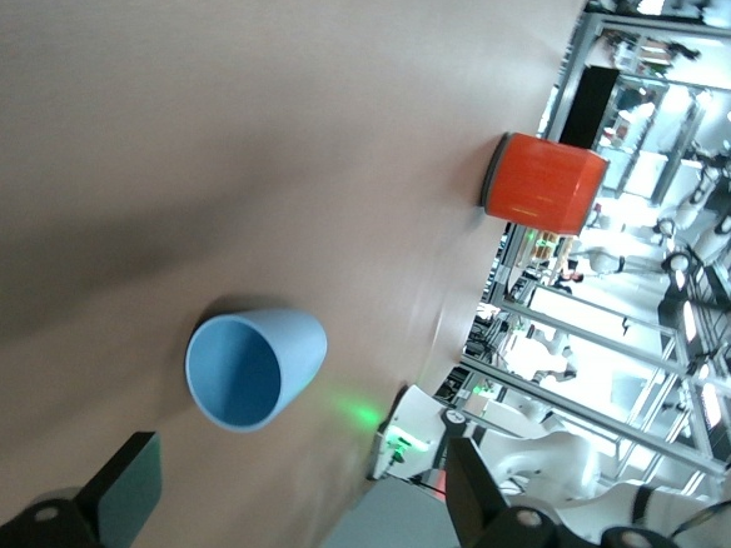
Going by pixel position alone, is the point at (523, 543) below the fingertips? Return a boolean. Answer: True.
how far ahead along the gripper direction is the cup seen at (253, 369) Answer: The cup seen at (253, 369): 22.8 centimeters.
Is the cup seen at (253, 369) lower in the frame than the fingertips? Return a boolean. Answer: False.
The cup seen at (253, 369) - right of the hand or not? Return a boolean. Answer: False
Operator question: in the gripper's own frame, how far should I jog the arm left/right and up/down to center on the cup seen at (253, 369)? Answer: Move 5.6 centimeters to the left and 3.0 centimeters down.
